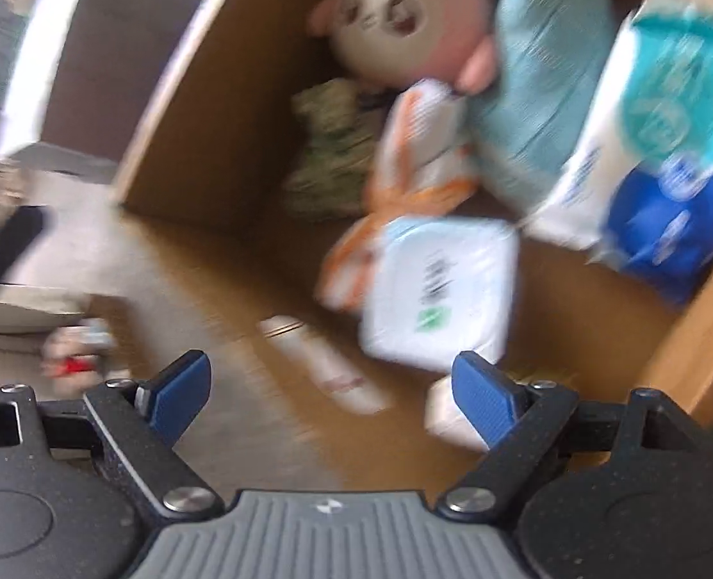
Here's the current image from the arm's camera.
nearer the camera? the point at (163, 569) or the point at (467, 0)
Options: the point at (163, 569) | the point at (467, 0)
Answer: the point at (163, 569)
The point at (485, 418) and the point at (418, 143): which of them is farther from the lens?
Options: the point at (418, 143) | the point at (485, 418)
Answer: the point at (418, 143)
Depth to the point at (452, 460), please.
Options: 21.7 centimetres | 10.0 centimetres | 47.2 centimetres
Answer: 21.7 centimetres
